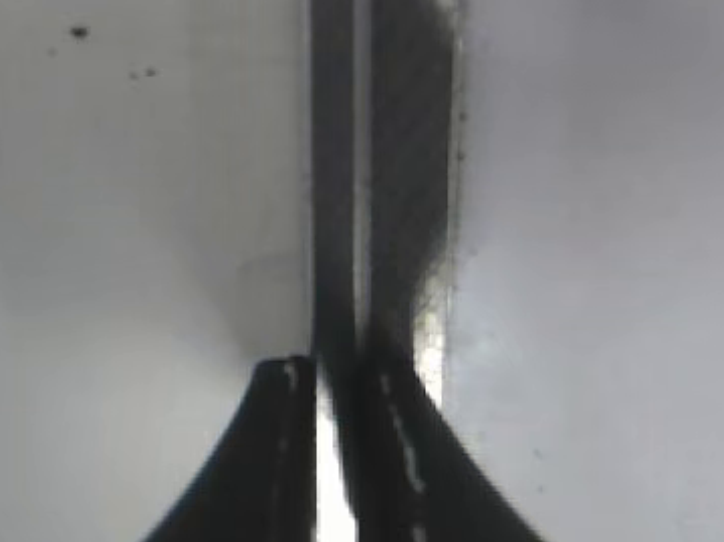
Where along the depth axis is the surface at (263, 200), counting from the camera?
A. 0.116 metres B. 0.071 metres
A
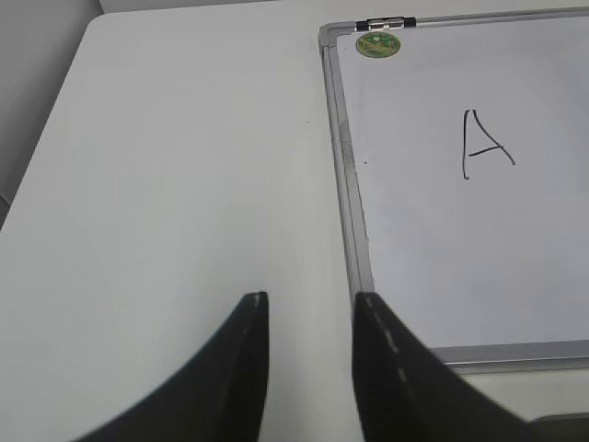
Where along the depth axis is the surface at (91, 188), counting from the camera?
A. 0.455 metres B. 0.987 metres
A
